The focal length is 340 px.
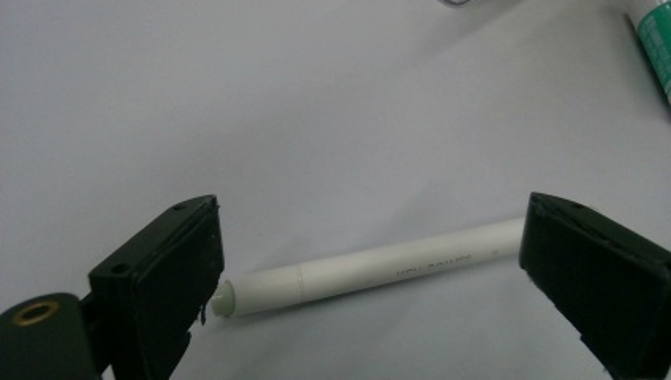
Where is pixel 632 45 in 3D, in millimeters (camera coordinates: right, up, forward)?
(177, 87, 204)

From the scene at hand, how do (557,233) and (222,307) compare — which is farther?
(222,307)

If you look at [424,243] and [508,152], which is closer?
[424,243]

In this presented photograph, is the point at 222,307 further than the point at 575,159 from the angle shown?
No

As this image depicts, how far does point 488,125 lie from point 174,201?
0.15 metres

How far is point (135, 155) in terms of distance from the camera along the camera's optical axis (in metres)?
0.15

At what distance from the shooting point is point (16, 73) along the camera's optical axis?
16.8cm

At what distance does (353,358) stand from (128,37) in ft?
0.64

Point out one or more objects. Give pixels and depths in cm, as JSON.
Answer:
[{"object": "pen", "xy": [364, 269], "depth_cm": 11.8}]

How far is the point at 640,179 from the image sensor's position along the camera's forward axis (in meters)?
0.15

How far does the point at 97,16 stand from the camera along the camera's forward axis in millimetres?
192

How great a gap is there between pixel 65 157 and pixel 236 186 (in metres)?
0.07

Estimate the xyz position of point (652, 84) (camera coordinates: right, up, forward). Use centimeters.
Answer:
(17.4, 5.8, 18.7)

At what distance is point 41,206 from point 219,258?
97mm

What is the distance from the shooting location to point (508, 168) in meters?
0.15

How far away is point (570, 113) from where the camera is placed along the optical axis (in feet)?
0.57

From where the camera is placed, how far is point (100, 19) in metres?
0.19

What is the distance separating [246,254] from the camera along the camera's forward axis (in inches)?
5.05
